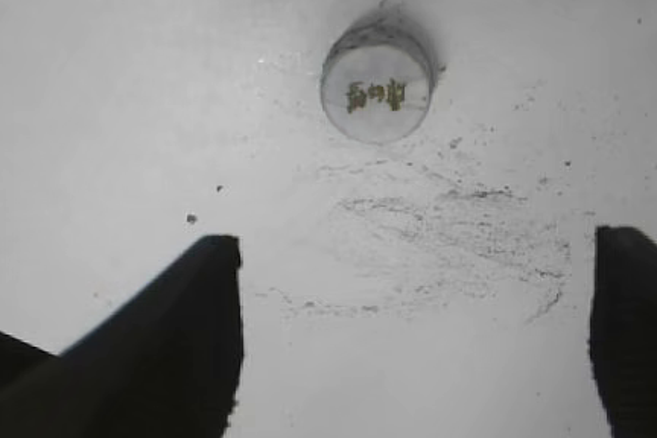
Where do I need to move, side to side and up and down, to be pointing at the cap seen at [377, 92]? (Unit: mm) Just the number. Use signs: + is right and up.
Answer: (-10, 3)
